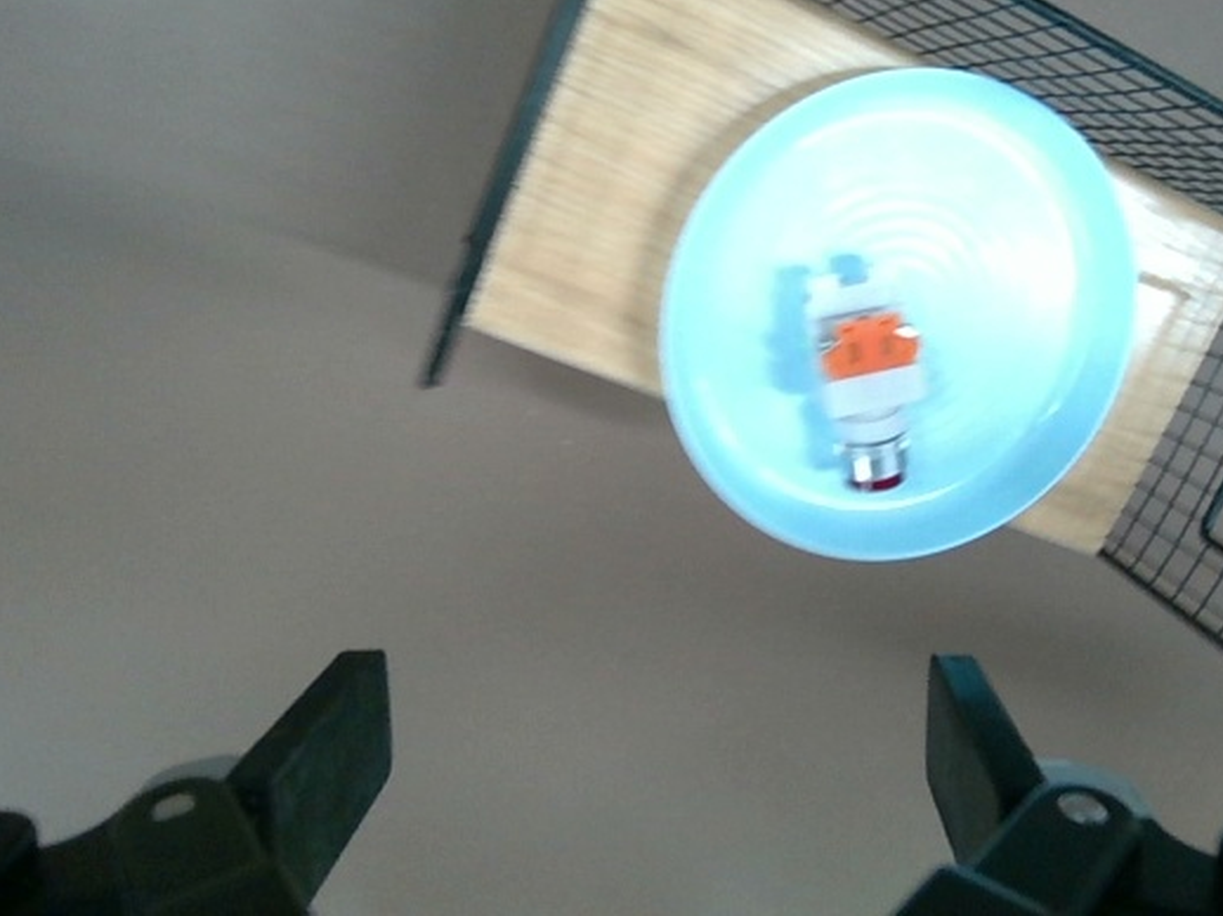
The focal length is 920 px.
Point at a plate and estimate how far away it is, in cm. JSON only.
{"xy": [936, 185], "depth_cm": 34.0}
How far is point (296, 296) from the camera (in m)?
0.463
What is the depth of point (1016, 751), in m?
0.119
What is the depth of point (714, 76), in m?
0.319
